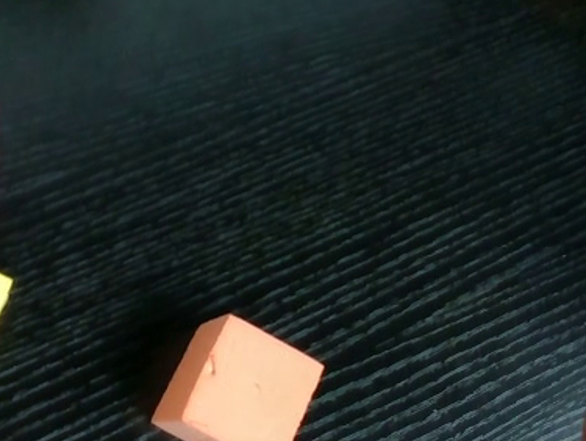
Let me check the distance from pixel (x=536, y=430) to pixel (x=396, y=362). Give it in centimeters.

6.4 cm

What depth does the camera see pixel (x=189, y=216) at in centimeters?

33.5 cm

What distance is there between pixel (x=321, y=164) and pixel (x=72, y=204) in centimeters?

9.5 cm

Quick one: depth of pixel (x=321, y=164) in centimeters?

35.9 cm

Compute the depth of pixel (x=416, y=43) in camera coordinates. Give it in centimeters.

39.0 cm

